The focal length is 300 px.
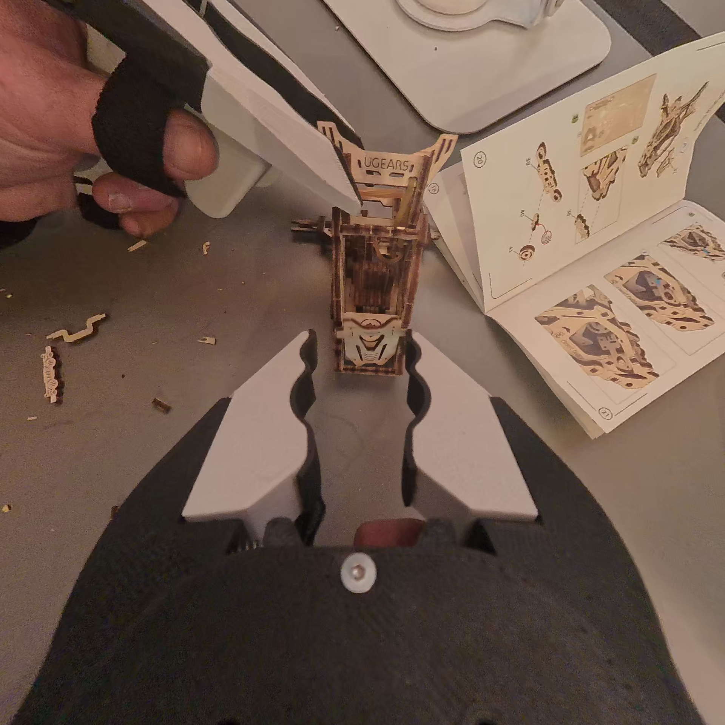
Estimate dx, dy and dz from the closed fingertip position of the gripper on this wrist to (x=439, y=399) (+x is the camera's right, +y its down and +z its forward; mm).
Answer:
(23, 26, -61)

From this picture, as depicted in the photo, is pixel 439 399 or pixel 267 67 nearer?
pixel 439 399

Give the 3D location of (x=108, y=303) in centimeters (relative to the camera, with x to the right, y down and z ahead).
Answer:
(-15.1, -3.5, 18.1)

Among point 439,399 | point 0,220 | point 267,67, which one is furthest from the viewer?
point 0,220

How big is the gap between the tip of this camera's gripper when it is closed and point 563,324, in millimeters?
115

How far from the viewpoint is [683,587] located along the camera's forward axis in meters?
0.157

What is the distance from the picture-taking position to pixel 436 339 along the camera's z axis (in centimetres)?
18.3

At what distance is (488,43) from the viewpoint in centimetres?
22.6

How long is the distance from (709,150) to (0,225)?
449mm

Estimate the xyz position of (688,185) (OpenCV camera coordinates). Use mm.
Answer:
(224, -122, 209)

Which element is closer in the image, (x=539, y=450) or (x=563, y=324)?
(x=539, y=450)

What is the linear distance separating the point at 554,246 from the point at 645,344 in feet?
0.238

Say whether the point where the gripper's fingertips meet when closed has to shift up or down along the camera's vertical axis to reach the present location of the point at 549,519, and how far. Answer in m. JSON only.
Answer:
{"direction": "down", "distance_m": 0.046}

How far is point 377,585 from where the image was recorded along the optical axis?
49 millimetres

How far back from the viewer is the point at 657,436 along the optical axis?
0.173 meters

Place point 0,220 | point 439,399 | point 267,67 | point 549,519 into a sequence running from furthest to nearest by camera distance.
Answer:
point 0,220, point 267,67, point 439,399, point 549,519

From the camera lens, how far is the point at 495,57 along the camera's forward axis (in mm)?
223

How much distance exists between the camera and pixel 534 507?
64 millimetres

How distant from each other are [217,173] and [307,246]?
7.0 centimetres

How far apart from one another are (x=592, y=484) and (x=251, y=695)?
7.58 inches

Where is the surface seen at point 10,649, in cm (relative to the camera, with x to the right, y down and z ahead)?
(-16.6, 13.5, 14.4)

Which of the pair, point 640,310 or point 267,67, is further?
point 640,310

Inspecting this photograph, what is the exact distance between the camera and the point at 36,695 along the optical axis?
0.040 m

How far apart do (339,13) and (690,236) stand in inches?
11.46

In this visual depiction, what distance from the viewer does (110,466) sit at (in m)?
0.162

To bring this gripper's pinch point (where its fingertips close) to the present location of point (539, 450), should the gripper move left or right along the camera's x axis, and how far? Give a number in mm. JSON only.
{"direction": "right", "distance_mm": 44}

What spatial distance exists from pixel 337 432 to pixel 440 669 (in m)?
0.132
